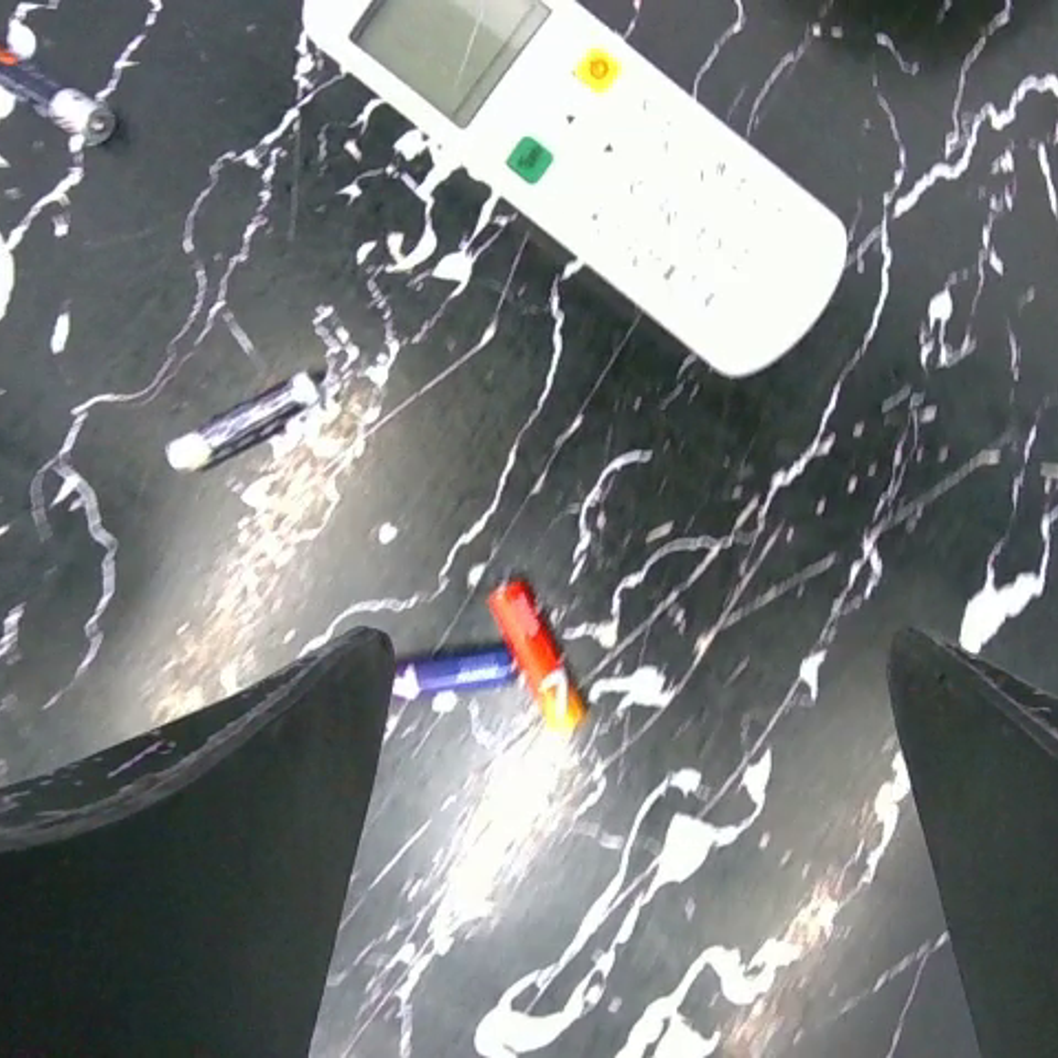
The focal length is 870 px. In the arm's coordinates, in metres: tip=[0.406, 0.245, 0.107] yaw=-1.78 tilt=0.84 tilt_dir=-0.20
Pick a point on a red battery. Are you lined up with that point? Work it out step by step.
Red battery: at (527, 638)
Where the gripper would land, going straight down: (647, 598)
Error right in the picture ≈ -0.032 m
Error up in the picture ≈ -0.009 m
Picture right, in the arm's axes = (cos(yaw), sin(yaw)) = (cos(-1.78), sin(-1.78)) = (-0.208, -0.978)
Picture up, in the arm's axes = (-sin(yaw), cos(yaw)) = (0.978, -0.208)
Move = error right × picture right + error up × picture up = -0.032 × (-0.208, -0.978) + (-0.009) × (0.978, -0.208) = (-0.002, 0.033) m
Goal = tip + move = (0.406, 0.245) + (-0.002, 0.033) = (0.404, 0.278) m
Length of the move = √((-0.002)² + 0.033²) = 0.033 m
Lined up (within 0.02 m)? 0.033 ≥ 0.02, so no
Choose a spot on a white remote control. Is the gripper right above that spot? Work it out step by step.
White remote control: at (534, 93)
Where the gripper would land, going straight down: (647, 598)
Error right in the picture ≈ -0.027 m
Error up in the picture ≈ 0.125 m
Picture right, in the arm's axes = (cos(yaw), sin(yaw)) = (cos(-1.78), sin(-1.78)) = (-0.208, -0.978)
Picture up, in the arm's axes = (-sin(yaw), cos(yaw)) = (0.978, -0.208)
Move = error right × picture right + error up × picture up = -0.027 × (-0.208, -0.978) + 0.125 × (0.978, -0.208) = (0.128, 0.000) m
Goal = tip + move = (0.406, 0.245) + (0.128, 0.000) = (0.534, 0.245) m
Length of the move = √(0.128² + 0.000²) = 0.128 m
Lined up (within 0.02 m)? 0.128 ≥ 0.02, so no
